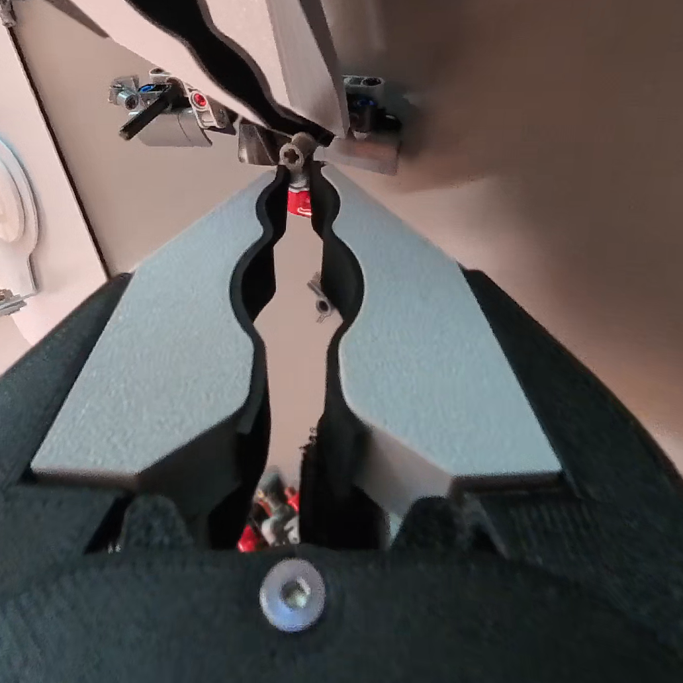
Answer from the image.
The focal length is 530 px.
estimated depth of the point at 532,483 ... 0.07 m
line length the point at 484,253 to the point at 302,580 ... 0.13 m
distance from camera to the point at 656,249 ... 0.14 m
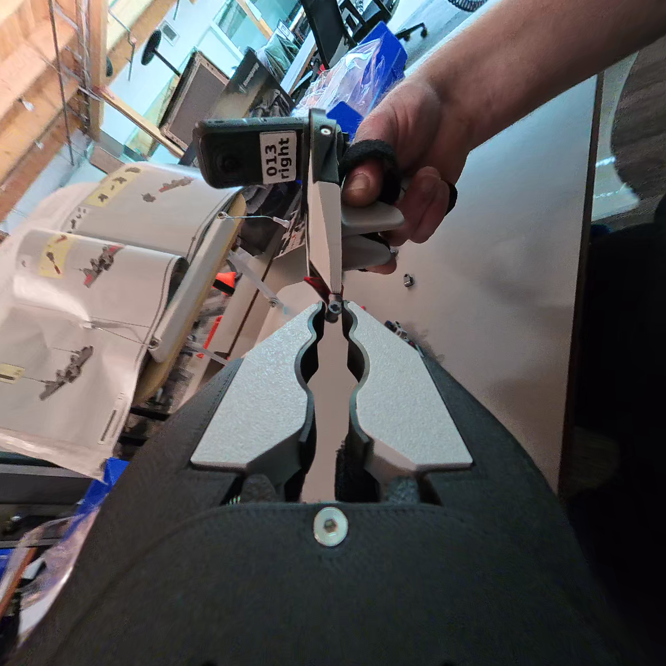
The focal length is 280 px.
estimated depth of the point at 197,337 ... 3.76 m
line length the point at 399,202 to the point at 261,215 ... 0.63 m
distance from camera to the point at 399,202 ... 0.20 m
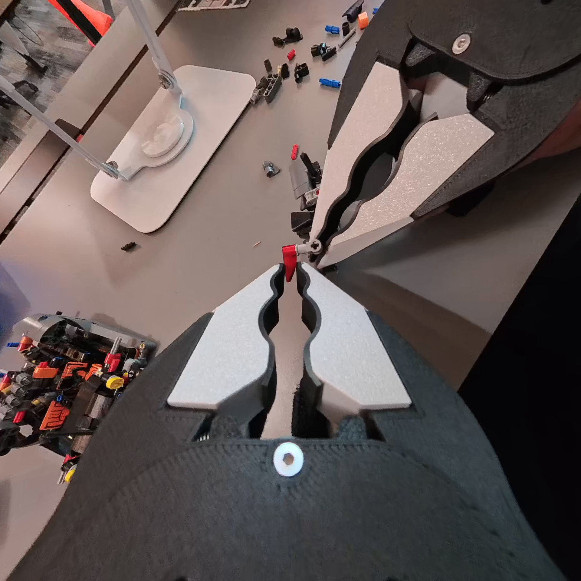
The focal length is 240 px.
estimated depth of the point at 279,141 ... 0.25 m
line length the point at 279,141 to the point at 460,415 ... 0.27 m
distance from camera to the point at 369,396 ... 0.06 m
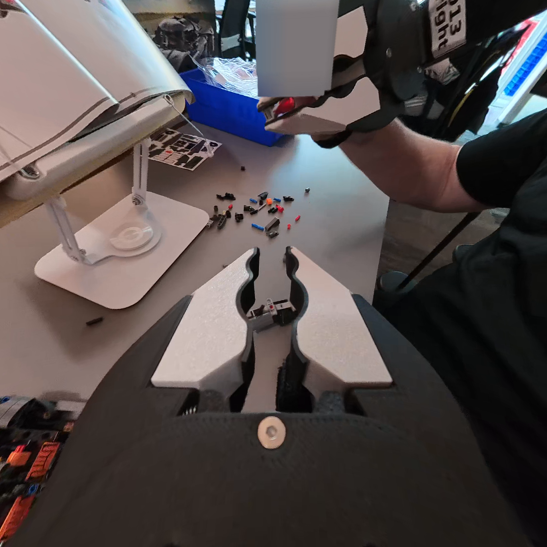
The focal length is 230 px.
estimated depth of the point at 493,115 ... 3.35 m
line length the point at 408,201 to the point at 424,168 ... 0.06 m
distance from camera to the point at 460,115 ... 1.68 m
